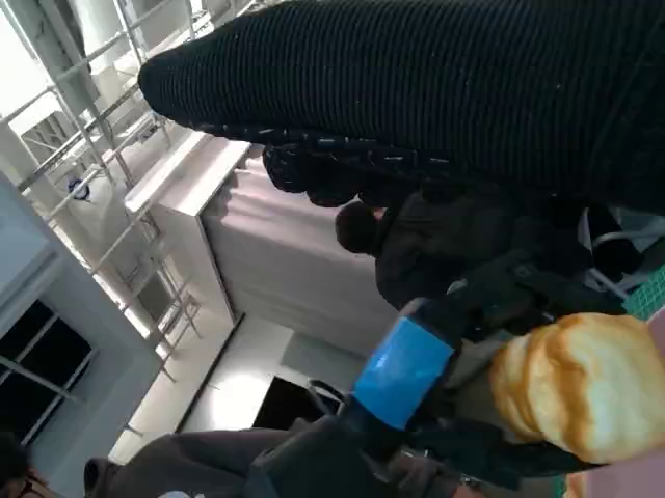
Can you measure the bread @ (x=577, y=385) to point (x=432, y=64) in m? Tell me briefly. Roughly 0.142 m.
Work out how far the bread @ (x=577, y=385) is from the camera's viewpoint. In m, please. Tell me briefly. Depth: 0.164 m.
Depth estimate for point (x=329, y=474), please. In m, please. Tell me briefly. 0.173 m, roughly.
